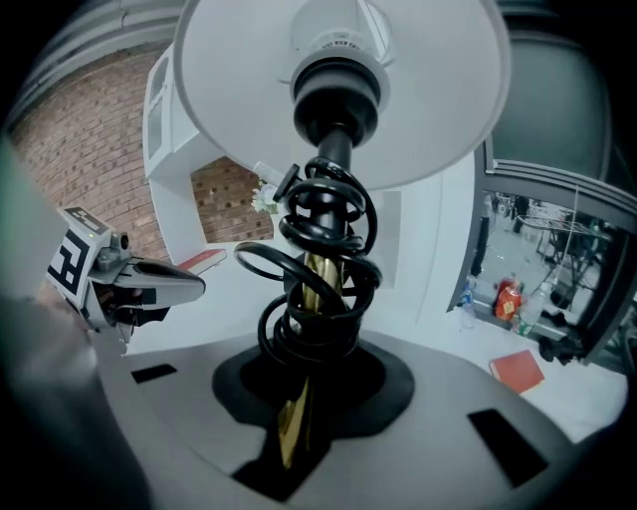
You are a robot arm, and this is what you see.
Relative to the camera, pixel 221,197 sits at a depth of eighty-six centimetres.
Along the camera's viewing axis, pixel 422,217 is forty centimetres out.
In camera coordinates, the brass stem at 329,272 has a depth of eight centimetres.
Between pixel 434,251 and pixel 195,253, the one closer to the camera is pixel 434,251.
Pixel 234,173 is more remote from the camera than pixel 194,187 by thirteen centimetres.
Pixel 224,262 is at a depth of sixty-seven centimetres.
